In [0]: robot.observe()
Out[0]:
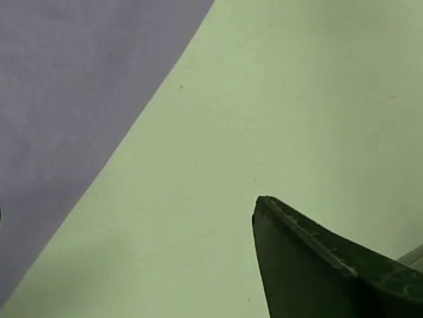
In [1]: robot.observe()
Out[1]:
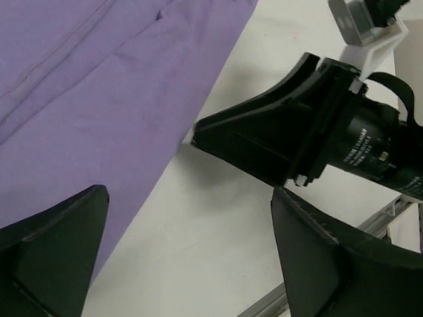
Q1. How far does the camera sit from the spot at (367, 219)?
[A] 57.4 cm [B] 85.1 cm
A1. [A] 57.4 cm

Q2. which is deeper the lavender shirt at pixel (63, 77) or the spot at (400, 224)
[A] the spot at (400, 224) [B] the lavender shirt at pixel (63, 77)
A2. [A] the spot at (400, 224)

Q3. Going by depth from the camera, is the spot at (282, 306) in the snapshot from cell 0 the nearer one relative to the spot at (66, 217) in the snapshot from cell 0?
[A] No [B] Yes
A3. [B] Yes

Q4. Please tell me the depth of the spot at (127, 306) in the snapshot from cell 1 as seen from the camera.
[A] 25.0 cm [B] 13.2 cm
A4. [A] 25.0 cm

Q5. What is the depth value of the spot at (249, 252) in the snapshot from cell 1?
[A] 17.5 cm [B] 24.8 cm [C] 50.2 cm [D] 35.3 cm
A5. [D] 35.3 cm

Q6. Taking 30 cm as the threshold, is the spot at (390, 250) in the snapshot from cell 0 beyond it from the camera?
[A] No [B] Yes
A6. [B] Yes

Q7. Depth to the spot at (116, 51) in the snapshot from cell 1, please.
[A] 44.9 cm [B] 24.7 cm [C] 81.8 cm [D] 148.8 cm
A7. [B] 24.7 cm

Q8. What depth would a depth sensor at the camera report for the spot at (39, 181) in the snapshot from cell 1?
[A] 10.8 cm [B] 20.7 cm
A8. [B] 20.7 cm

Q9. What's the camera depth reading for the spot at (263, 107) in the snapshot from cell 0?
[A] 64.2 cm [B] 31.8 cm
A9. [B] 31.8 cm

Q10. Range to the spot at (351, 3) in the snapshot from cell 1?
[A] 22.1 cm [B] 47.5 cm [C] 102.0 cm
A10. [A] 22.1 cm

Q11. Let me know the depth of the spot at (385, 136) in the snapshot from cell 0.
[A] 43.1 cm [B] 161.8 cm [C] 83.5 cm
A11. [A] 43.1 cm

